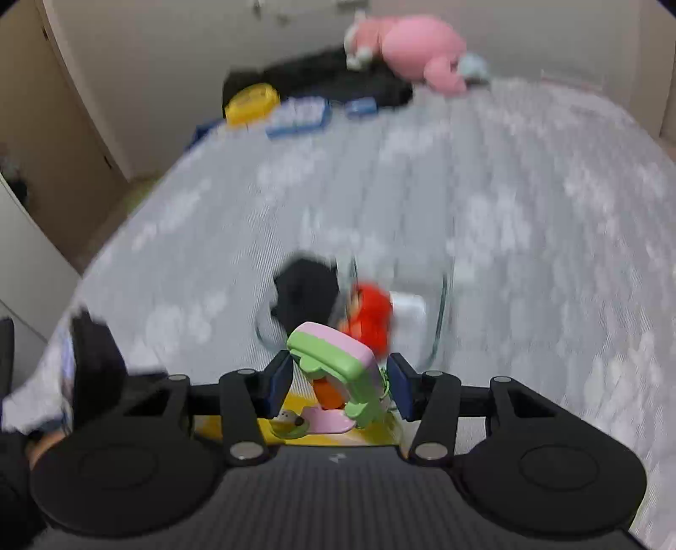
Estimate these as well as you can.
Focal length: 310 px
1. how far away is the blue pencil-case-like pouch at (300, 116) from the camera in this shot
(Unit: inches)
26.5 in
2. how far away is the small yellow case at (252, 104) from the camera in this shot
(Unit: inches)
29.8 in
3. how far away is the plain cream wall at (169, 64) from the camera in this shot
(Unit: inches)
45.9 in
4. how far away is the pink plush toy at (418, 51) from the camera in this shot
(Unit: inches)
27.3 in
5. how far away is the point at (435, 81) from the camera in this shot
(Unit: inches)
28.0 in
